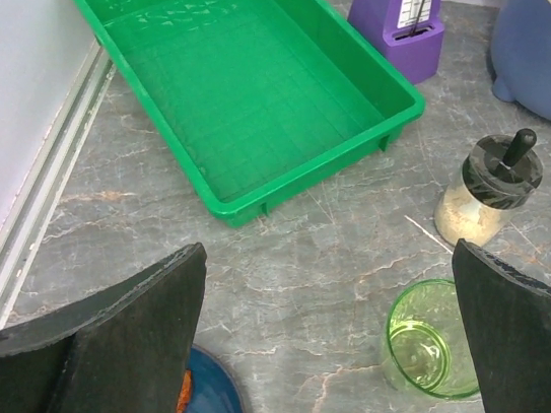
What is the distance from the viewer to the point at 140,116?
510 mm

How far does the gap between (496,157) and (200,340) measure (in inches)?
11.62

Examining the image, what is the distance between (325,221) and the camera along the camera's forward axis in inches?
17.34

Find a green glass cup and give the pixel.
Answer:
[431,344]

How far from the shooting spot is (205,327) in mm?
395

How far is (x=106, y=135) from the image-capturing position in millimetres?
498

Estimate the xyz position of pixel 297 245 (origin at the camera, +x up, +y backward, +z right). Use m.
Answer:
(-0.037, -0.429, 0.023)

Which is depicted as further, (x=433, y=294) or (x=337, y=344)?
(x=337, y=344)

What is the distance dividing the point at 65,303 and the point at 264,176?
21.4 centimetres

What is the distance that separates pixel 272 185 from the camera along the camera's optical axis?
38.9cm

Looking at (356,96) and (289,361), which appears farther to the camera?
(356,96)

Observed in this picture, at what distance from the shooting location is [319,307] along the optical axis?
0.40 metres

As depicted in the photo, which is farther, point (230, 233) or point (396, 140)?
point (396, 140)

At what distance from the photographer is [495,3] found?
0.60m

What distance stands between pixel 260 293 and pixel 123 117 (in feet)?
0.84

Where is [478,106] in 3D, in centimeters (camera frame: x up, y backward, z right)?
(12.5, -51.0, 25.1)

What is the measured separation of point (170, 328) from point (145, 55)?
19.67 inches

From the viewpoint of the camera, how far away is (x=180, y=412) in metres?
0.35
